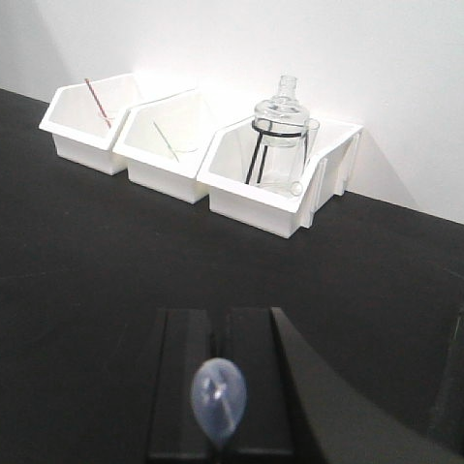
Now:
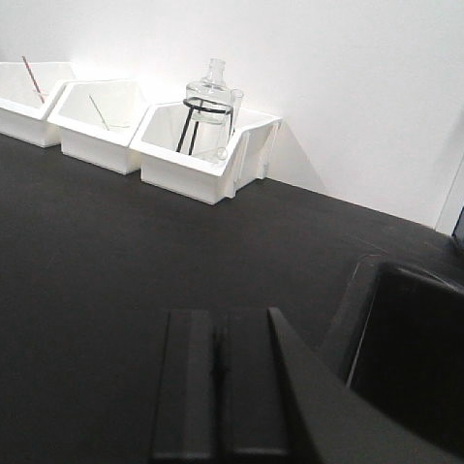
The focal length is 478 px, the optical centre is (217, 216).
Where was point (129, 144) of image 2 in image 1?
[196, 176]
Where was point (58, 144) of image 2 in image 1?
[125, 171]
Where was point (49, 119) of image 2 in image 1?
[115, 150]
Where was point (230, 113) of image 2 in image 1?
[304, 138]
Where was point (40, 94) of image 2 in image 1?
[105, 118]
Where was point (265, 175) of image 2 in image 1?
[345, 190]
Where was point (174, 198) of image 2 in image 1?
[247, 231]
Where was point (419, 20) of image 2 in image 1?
out of view
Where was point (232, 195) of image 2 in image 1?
[308, 224]
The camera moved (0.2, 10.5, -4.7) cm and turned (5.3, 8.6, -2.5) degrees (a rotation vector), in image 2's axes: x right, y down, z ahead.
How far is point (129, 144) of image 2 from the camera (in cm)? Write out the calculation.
In image 1: (196, 176)
Lens distortion: small
With the camera's turn undone = (196, 176) rotated by (-5.3, -8.6, 2.5) degrees = (124, 218)
Shift in y = 218 − 144 = 74 px
Pixels from centre = 218 − 216 = 2 px
Depth = (focal length × move down − pixels from centre × move ahead) / shift = (478 × 10.5 − 2 × (-4.7)) / 74 = (5019 − (-9.4)) / 74 = 5028.4 / 74 = 68.0 cm
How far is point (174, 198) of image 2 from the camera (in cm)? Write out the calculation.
In image 1: (247, 231)
Lens distortion: small
With the camera's turn undone = (247, 231) rotated by (-5.3, -8.6, 2.5) degrees = (173, 275)
Shift in y = 275 − 198 = 77 px
Pixels from centre = 275 − 216 = 59 px
Depth = (focal length × move down − pixels from centre × move ahead) / shift = (478 × 10.5 − 59 × (-4.7)) / 77 = (5019 − (-277.3)) / 77 = 5296.3 / 77 = 68.8 cm
